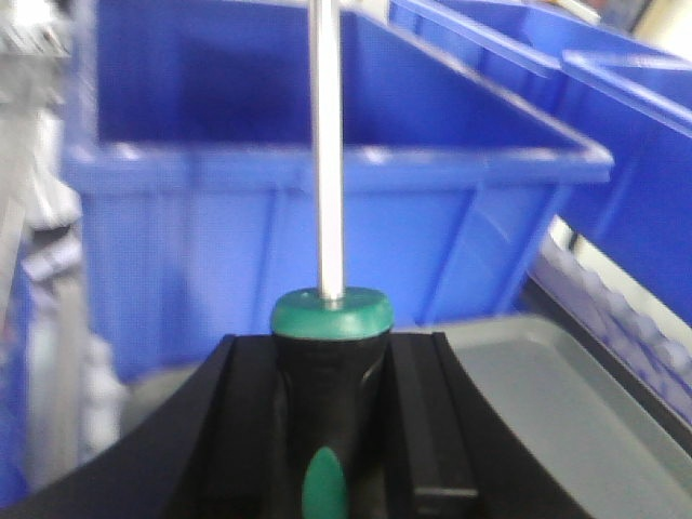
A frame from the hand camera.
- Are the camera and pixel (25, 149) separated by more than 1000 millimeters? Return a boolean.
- False
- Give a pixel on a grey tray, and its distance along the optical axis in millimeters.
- (562, 401), 401 millimeters
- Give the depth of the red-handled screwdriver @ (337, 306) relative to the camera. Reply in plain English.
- I can't spot any red-handled screwdriver.
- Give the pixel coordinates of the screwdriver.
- (330, 358)
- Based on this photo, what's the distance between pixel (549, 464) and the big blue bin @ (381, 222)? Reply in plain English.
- 196 millimeters or so.
